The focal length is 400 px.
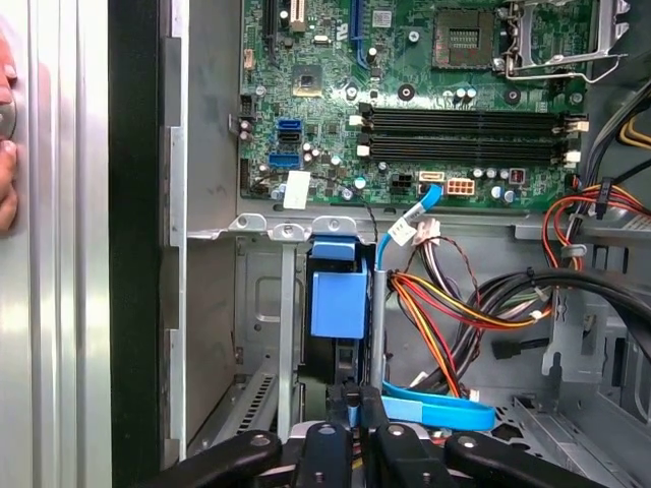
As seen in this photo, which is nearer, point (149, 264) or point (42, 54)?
point (149, 264)

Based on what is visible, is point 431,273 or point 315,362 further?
point 431,273

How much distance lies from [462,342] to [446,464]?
15.7cm

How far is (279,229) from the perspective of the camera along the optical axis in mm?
158

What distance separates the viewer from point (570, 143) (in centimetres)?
26.4

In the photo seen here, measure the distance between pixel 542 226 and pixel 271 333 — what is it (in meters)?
0.217

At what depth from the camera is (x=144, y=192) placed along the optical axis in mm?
145

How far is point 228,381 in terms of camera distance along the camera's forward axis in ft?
0.947

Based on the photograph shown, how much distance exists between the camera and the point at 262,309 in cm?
32.1

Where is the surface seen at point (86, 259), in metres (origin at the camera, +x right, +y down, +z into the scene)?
(-0.198, 0.009, 0.331)

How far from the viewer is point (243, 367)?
323mm

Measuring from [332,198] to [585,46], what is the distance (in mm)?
204

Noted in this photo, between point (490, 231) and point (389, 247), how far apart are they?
0.077m

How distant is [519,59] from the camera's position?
276mm

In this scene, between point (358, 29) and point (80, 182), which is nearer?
point (358, 29)

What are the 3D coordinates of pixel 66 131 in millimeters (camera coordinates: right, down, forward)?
(-210, -95, 323)

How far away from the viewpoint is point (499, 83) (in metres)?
0.283

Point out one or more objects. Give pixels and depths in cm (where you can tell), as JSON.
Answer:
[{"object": "flat blue cable", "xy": [437, 412]}, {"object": "motherboard", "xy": [407, 92], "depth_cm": 28.6}, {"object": "disk", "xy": [338, 306], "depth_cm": 16.0}]
